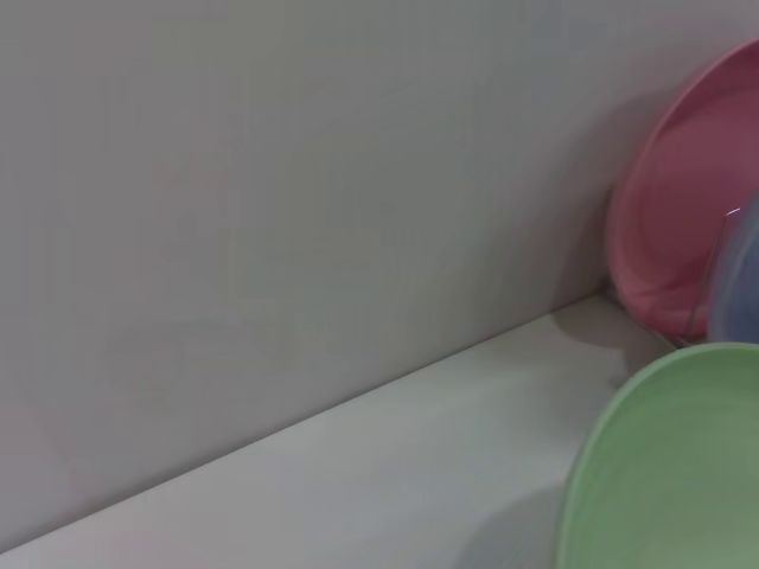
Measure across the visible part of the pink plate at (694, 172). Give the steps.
Real size: about 16.9 cm
Opposite edges: (638, 317), (742, 46)
Size in pixels = sqrt((742 - 638)^2 + (317 - 46)^2) = 290 px
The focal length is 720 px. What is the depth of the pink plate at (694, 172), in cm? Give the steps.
Depth = focal length * real size / size in pixels = 720 * 16.9 / 290 = 42.0 cm
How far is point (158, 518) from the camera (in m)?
0.433
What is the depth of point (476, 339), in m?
0.516
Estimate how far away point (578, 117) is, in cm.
43.2
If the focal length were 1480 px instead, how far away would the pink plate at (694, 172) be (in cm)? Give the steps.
Depth = focal length * real size / size in pixels = 1480 * 16.9 / 290 = 86.2 cm
